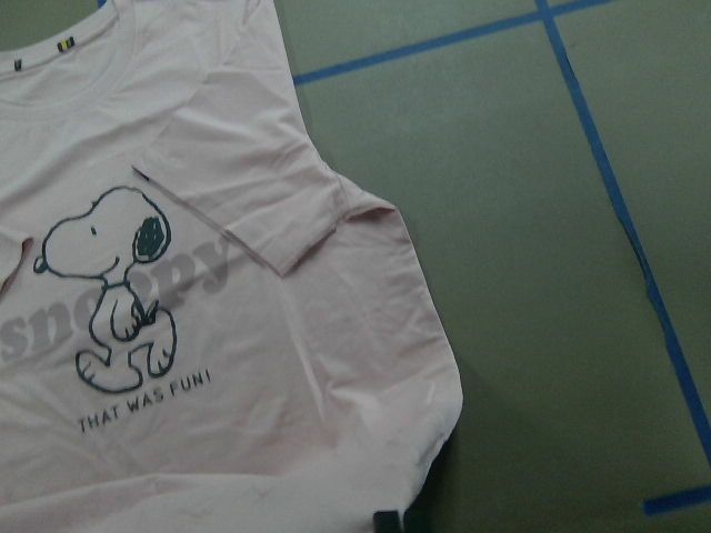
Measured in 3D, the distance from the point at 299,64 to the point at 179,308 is 239 millimeters.
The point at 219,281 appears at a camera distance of 422 millimeters.
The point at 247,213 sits 434 millimeters from the camera.
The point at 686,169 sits 411 millimeters from the camera.
